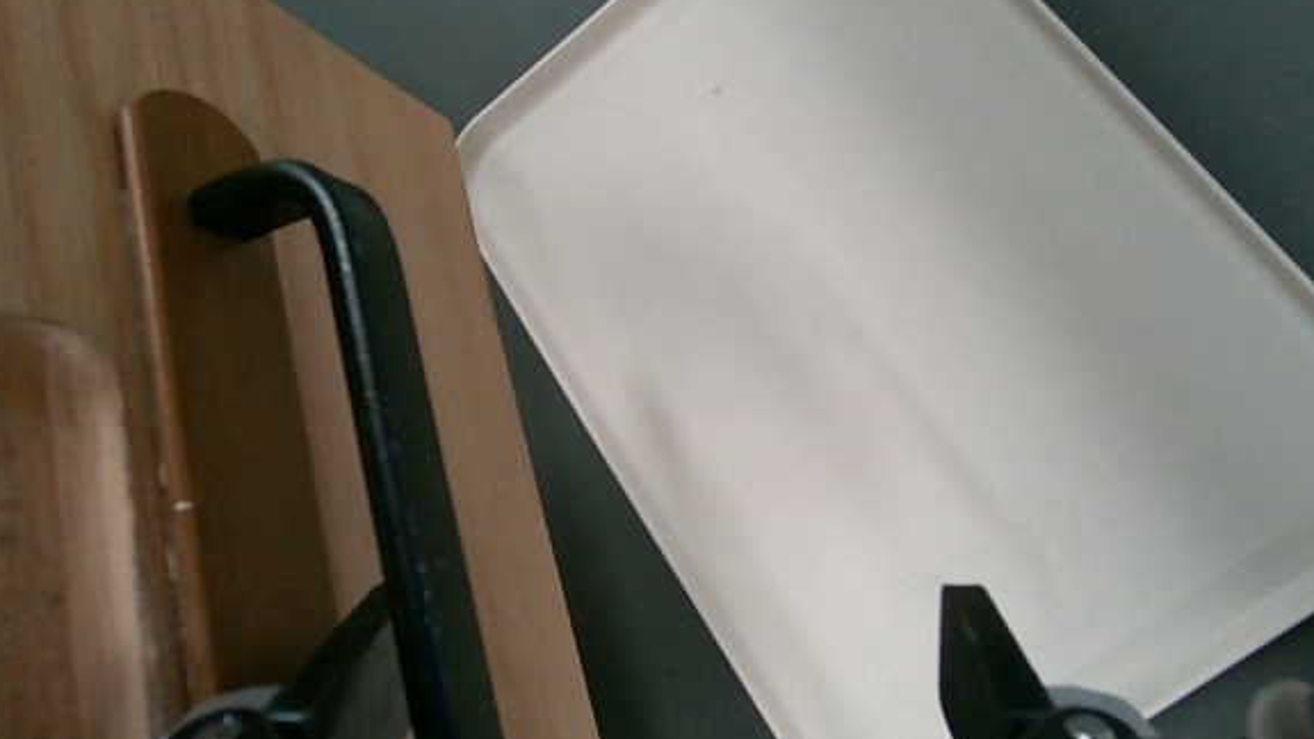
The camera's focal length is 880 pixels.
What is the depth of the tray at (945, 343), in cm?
36.9
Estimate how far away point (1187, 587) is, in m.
0.329
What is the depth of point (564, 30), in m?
0.450
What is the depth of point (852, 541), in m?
0.367
